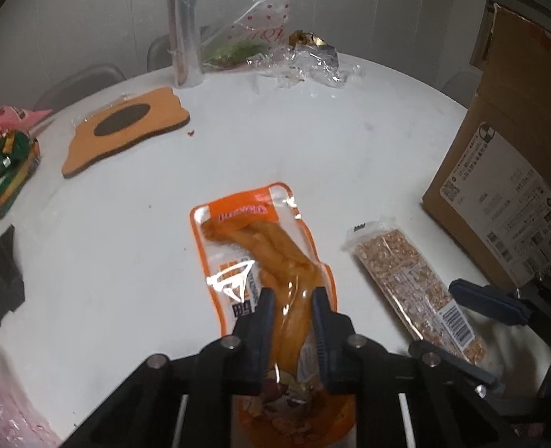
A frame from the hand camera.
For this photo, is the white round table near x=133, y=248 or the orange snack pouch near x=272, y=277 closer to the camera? orange snack pouch
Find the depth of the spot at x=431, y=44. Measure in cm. 116.4
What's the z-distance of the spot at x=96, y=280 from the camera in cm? 14.4
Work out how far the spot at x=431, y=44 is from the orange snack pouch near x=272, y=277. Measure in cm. 203.8
